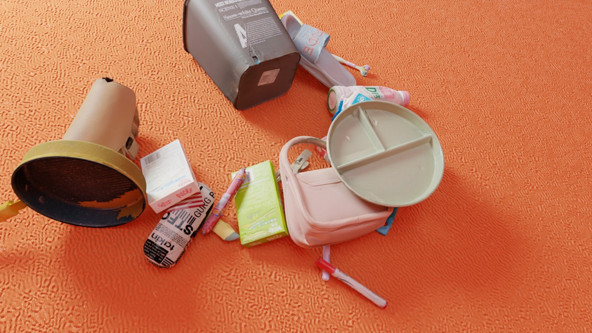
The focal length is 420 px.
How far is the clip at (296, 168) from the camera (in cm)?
87.7
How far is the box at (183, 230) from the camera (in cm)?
76.0
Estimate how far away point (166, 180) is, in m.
0.766
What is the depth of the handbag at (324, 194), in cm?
81.1
